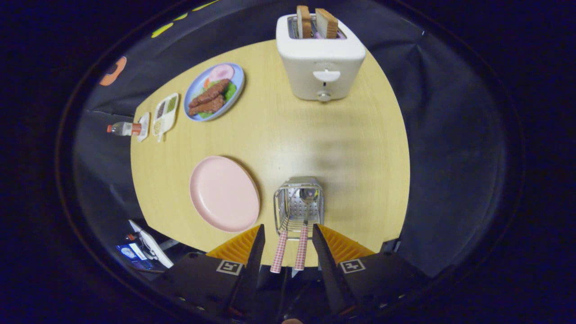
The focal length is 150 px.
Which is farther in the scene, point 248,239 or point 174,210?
point 174,210

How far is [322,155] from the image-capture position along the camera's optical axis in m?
0.293

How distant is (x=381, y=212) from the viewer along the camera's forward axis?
277 mm

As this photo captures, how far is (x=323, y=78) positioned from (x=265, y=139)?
189mm

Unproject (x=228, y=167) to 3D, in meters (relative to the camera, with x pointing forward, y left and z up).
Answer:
(0.310, 0.144, -0.007)

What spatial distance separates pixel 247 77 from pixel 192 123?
212mm

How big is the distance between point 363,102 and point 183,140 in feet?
1.629

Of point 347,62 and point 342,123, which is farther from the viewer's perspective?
point 342,123

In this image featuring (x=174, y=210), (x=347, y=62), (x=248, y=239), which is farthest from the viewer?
(x=174, y=210)

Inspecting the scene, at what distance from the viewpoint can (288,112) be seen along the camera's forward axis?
299 millimetres

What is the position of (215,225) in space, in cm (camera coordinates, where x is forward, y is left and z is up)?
(30.0, 19.4, -17.7)

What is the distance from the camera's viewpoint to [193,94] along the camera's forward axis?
0.995 feet

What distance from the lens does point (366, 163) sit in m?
0.283

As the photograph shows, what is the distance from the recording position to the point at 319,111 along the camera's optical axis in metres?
0.292

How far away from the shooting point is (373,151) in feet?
0.922

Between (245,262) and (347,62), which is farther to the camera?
(347,62)

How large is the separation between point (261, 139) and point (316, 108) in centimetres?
14.4

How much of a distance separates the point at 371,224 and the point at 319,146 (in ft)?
0.797

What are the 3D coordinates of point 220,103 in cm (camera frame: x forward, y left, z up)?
(27.9, 16.8, 16.5)

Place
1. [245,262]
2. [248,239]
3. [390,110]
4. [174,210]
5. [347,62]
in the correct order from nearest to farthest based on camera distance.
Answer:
[245,262], [248,239], [347,62], [390,110], [174,210]

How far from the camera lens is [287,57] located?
0.141 m

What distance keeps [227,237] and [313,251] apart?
23.4 centimetres

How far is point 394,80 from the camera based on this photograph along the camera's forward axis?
0.264 m
